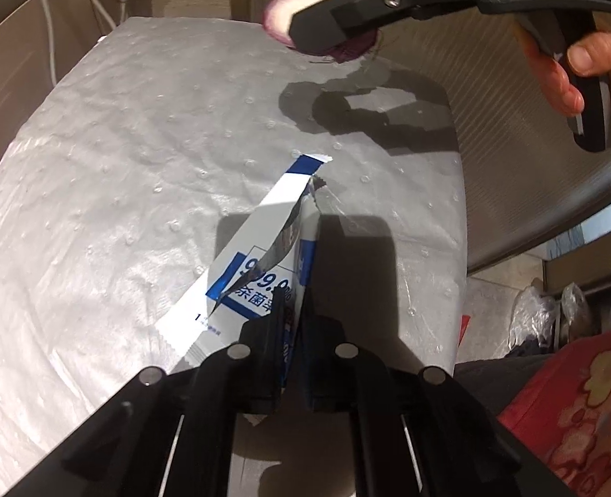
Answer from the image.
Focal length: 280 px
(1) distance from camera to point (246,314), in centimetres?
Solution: approx. 12.4 centimetres
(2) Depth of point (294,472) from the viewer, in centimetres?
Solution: approx. 10.6 centimetres
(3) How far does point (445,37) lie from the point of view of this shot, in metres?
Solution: approx. 0.227 metres
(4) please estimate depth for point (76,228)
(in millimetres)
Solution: approx. 125 millimetres
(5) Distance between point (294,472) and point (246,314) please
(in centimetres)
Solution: approx. 8.6 centimetres
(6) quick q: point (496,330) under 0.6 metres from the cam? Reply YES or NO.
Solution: NO
